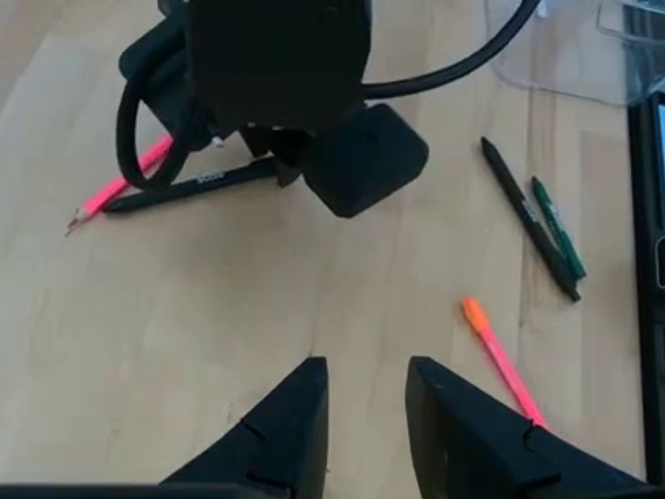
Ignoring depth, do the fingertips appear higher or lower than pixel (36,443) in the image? higher
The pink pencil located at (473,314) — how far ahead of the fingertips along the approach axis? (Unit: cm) 23.3 centimeters
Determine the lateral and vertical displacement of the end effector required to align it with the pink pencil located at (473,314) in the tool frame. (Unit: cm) 9.4 centimeters right; 7.6 centimeters down
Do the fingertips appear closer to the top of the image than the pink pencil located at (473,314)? no
